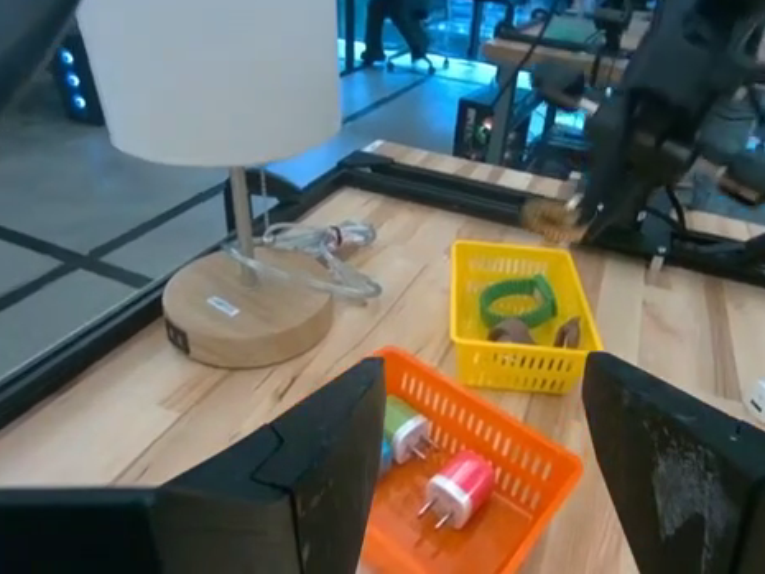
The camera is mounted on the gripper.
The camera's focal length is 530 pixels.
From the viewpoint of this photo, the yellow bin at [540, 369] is 0.410 meters away.
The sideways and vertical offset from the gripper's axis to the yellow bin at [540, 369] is 0.064 meters to the right and 0.147 meters down.
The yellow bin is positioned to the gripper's right.
